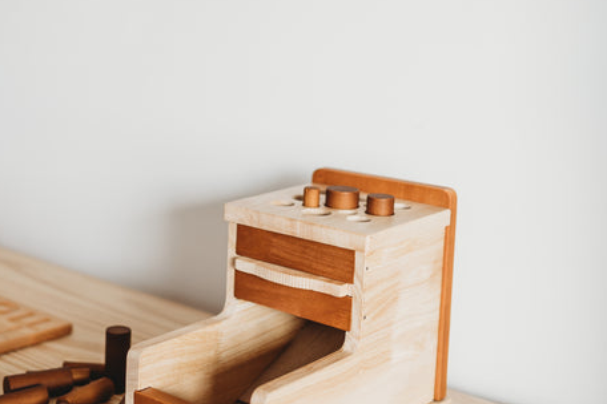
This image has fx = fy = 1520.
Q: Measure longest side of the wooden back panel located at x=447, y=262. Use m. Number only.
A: 0.19
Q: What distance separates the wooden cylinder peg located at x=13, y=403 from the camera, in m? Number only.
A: 1.23
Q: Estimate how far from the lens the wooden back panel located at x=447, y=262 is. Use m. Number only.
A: 1.25
